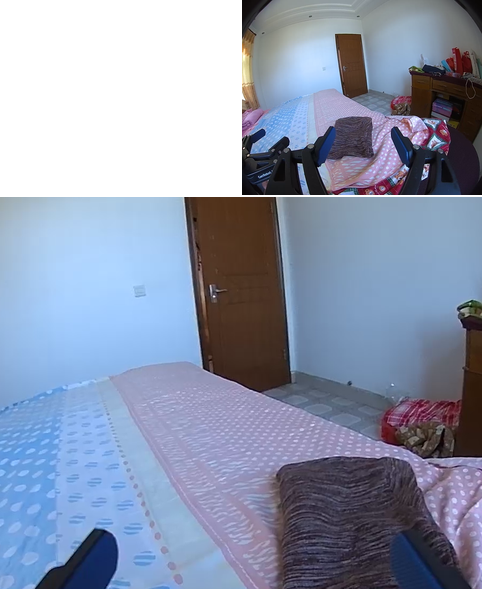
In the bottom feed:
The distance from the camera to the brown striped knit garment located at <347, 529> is 0.3 meters.
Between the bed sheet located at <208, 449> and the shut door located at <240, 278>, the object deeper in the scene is the shut door.
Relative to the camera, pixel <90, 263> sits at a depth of 2.0 meters.
